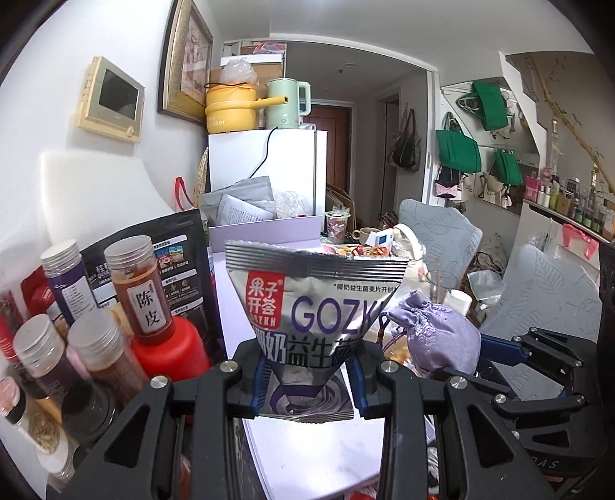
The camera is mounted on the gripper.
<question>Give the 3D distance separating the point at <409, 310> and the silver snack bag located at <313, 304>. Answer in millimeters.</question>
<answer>96 millimeters.</answer>
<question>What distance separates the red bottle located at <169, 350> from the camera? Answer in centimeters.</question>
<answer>22.6 centimeters.</answer>
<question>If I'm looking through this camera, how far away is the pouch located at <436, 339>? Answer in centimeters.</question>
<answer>12.3 centimeters.</answer>
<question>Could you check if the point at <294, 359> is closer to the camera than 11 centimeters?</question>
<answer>Yes.</answer>
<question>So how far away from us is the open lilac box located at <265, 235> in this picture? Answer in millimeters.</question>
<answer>451 millimeters.</answer>
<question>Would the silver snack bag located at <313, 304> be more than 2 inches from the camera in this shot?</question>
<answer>Yes.</answer>
